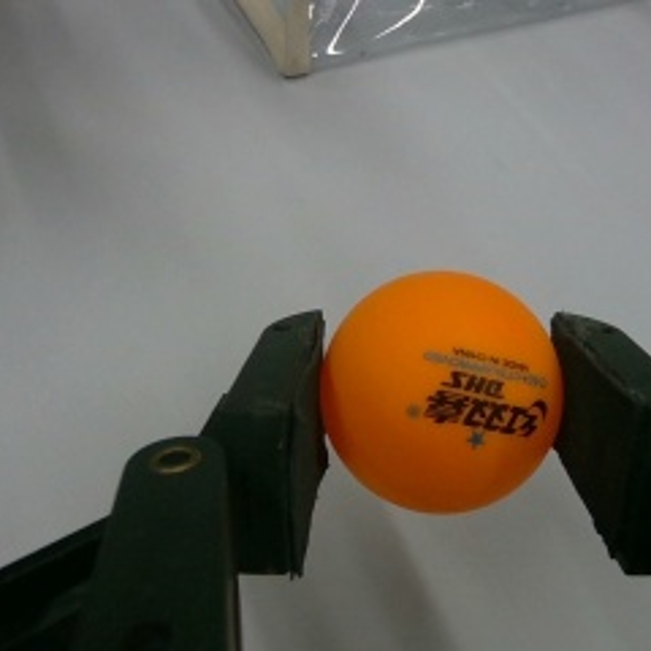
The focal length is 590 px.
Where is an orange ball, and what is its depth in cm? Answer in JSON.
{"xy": [440, 378], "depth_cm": 6.7}
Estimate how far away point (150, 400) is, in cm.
15.4
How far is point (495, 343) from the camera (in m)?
0.070
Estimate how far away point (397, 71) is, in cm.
23.2
